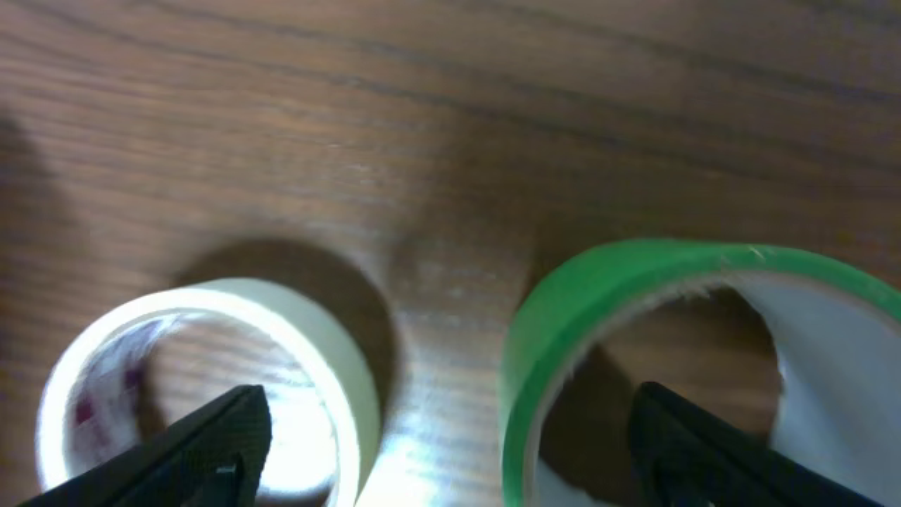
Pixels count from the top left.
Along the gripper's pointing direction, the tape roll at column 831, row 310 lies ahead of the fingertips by 6 millimetres.
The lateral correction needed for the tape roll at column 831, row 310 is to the right.
